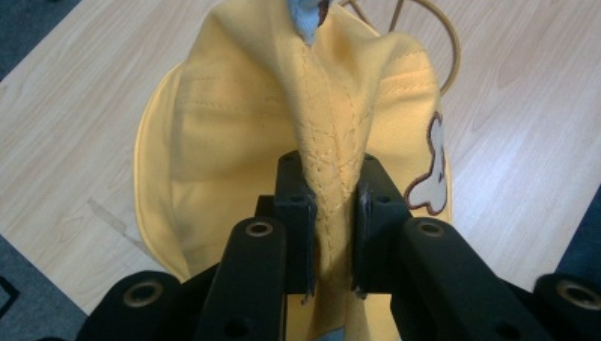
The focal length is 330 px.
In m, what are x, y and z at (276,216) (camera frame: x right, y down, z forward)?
(-0.006, 0.011, 0.081)

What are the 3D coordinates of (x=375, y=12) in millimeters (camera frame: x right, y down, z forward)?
(87, -183, 379)

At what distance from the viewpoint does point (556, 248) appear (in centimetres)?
31.0

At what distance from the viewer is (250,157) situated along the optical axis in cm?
15.1

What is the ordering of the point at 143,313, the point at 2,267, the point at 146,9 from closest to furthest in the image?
the point at 143,313 < the point at 146,9 < the point at 2,267

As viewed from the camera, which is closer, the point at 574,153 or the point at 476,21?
the point at 574,153

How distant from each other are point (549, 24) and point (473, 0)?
8.5 cm

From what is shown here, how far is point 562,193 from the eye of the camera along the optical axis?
32.2 centimetres

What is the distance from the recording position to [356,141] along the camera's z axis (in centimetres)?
9.4

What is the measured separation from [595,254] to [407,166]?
1.066 ft

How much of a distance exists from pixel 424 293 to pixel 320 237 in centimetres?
3.3

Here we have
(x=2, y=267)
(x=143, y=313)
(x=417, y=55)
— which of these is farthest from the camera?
(x=2, y=267)

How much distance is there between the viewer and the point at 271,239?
2.75 inches

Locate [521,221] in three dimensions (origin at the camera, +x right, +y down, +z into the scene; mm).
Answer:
(213, 49, 317)

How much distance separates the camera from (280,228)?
2.91 inches

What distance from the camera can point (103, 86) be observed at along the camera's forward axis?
14.56 inches

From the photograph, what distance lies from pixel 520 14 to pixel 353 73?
375 mm

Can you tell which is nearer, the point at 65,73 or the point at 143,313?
the point at 143,313

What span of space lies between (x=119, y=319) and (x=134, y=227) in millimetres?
313

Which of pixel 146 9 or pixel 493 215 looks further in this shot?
pixel 146 9

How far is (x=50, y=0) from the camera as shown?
1163 millimetres

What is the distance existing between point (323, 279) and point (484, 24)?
39.5 centimetres

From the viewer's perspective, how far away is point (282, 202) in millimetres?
80
